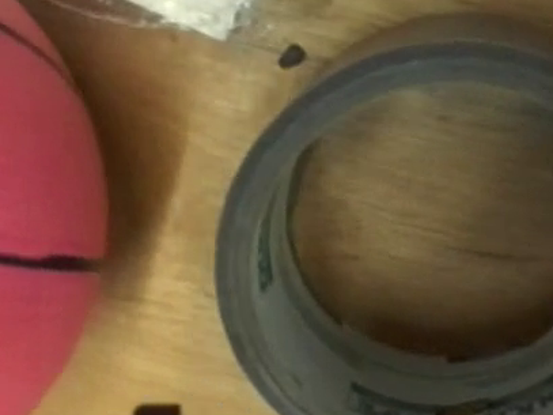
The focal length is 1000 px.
Prompt: How long would a straight line from pixel 538,161 to the tape roll at 423,391 be? Round it. Tell me briefly. If something is missing from the image, reply 'can't see it'.
Response: Roughly 0.06 m.

Prompt: Are the camera and pixel 165,18 separated by more than 0.15 m?
Response: yes

